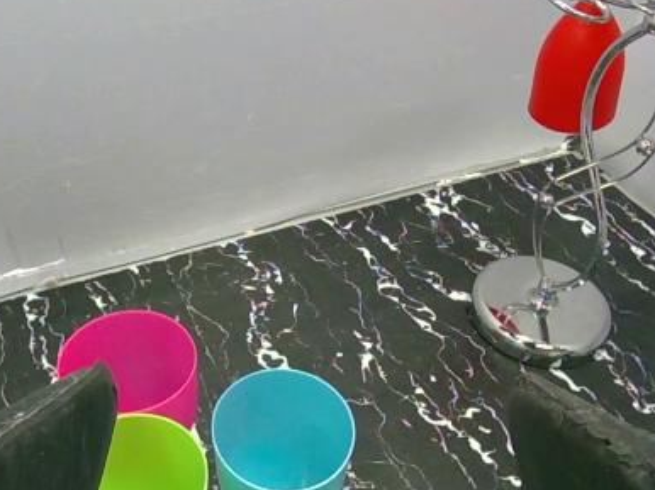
If the blue cup @ (282, 424) is dragged toward the pink cup @ (150, 353), which side of the blue cup @ (282, 424) leads, left or right?
left
After trading the spots of the pink cup @ (150, 353) and the blue cup @ (282, 424), which way would the blue cup @ (282, 424) have moved in the picture, right or left?
left
